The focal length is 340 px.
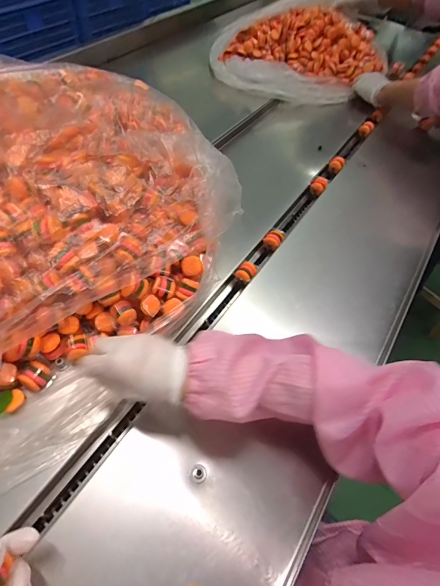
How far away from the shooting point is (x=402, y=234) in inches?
42.93

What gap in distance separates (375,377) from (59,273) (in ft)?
1.209

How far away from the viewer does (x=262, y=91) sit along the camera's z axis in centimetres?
89.8

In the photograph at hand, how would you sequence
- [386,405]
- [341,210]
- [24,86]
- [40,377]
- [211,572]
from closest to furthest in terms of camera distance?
[386,405] → [211,572] → [40,377] → [24,86] → [341,210]

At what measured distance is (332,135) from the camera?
0.944m

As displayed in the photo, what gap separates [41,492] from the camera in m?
0.376

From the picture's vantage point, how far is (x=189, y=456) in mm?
437

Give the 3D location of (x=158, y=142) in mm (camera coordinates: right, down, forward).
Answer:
(-86, -211, 479)

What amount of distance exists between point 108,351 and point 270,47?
40.48 inches

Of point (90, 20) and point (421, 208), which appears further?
point (90, 20)

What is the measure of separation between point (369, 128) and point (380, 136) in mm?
75

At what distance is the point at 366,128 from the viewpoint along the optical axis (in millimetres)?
885

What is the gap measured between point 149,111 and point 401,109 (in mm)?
664

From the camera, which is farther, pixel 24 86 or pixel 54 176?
pixel 24 86

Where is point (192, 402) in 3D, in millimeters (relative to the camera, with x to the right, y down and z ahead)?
(-27, 107, 335)

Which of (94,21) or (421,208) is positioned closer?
(421,208)

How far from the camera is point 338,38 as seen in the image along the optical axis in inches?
40.22

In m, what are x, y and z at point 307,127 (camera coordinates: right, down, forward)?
(0.236, -0.451, 0.945)

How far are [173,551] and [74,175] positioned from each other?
18.46 inches

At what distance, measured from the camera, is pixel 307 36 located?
1003 millimetres

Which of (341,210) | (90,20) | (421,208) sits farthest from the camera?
(90,20)

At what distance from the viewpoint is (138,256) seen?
45.8 centimetres
